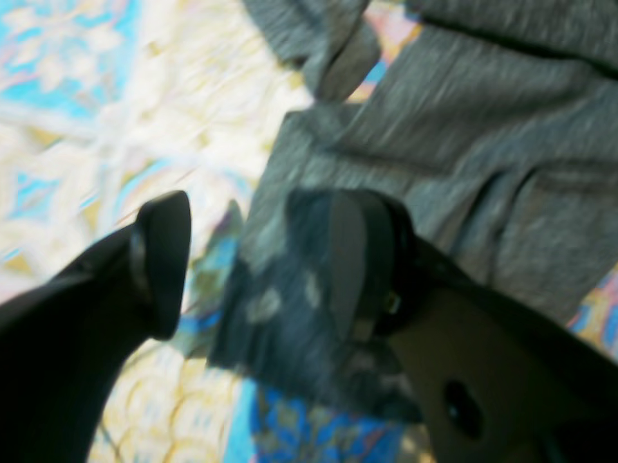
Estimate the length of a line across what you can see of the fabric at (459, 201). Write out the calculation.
Physical size ≈ 17.0 cm
Opposite edges: (280, 131), (615, 262)
Size in the image = √((615 − 280)² + (262 − 131)²) = 360 px
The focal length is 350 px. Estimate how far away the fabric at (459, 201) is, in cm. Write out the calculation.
Distance from the camera = focal length × physical size ÷ size in the image = 350 × 17.0 ÷ 360 = 16.5 cm
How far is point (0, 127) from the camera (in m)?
0.192
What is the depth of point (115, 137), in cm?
18.5
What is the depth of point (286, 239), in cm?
17.4
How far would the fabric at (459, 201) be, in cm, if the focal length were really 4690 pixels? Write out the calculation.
Distance from the camera = focal length × physical size ÷ size in the image = 4690 × 17.0 ÷ 360 = 221.5 cm
